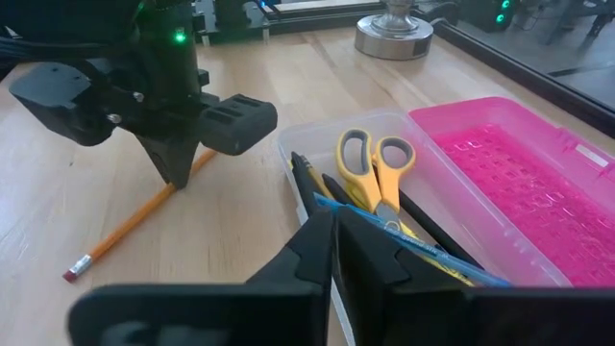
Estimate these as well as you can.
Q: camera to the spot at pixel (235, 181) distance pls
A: 29.8 cm
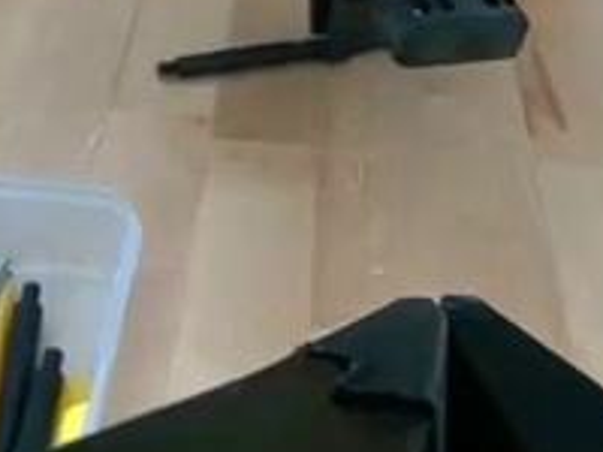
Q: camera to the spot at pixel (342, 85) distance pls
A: 45.0 cm
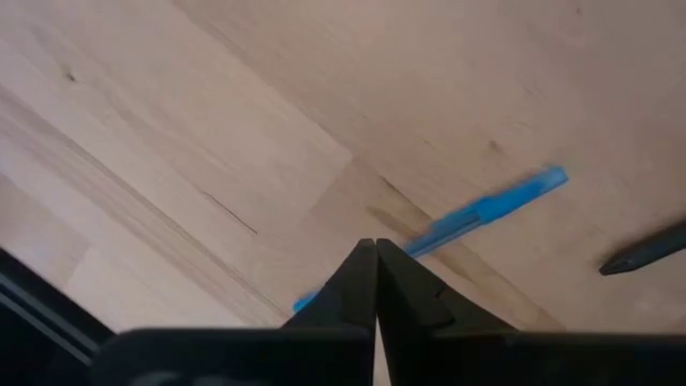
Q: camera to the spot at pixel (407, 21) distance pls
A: 15.2 cm
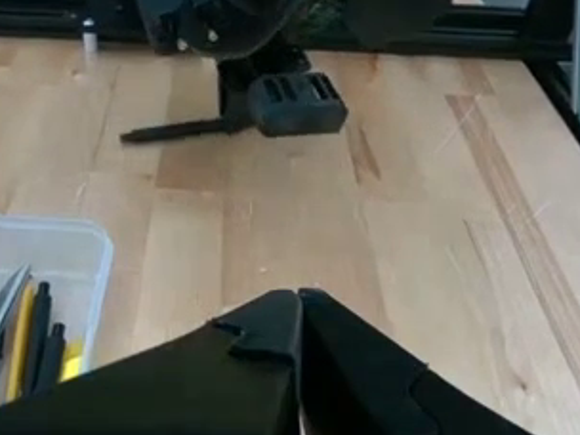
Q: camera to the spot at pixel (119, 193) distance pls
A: 40.4 cm
